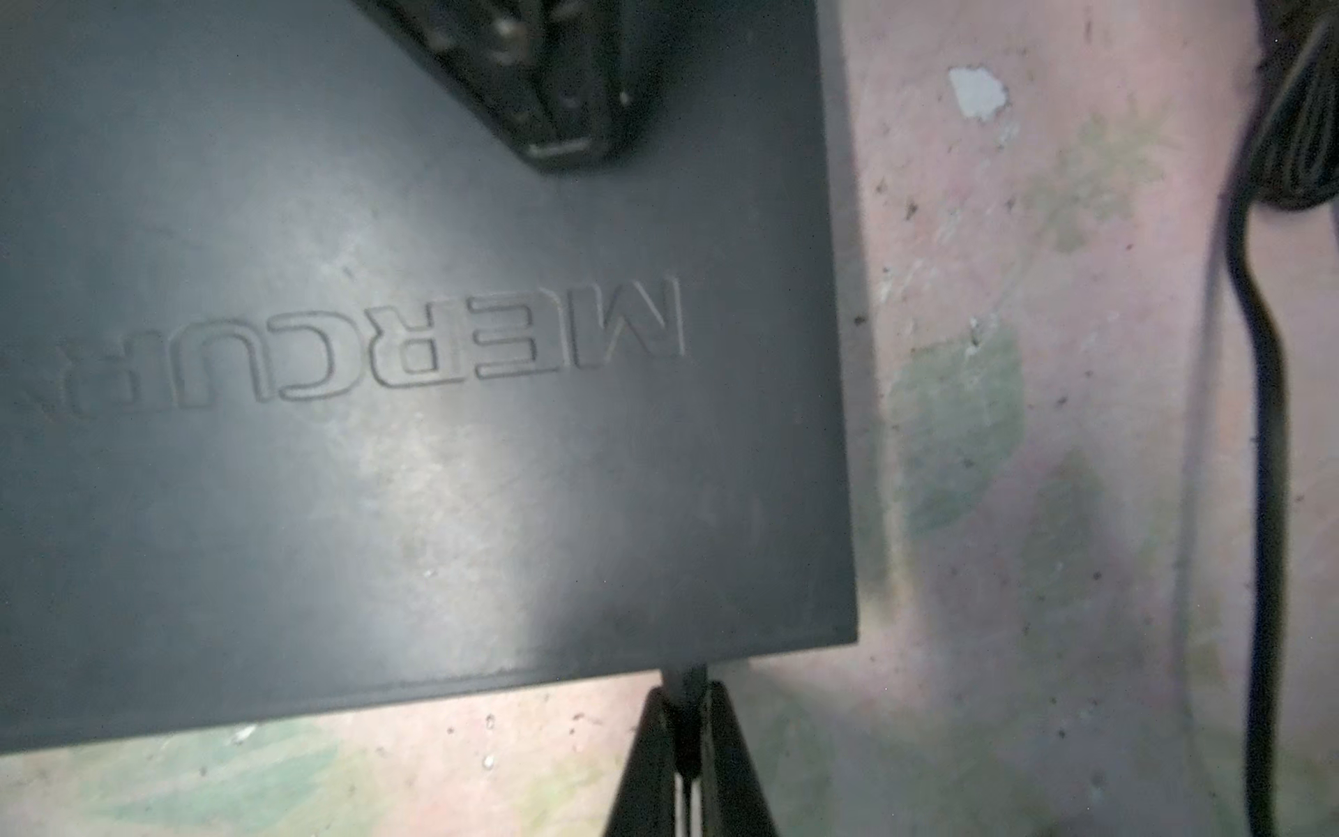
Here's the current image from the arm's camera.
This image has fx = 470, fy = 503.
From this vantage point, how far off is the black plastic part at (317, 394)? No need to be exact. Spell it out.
Eight centimetres

